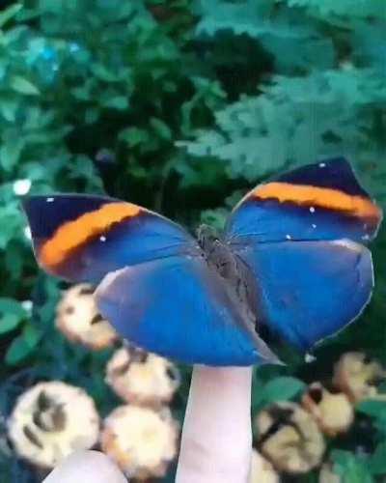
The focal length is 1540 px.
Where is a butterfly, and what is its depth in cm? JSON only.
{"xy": [220, 273], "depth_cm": 39.1}
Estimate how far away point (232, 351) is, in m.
0.366
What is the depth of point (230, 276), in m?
0.390
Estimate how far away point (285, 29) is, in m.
0.568
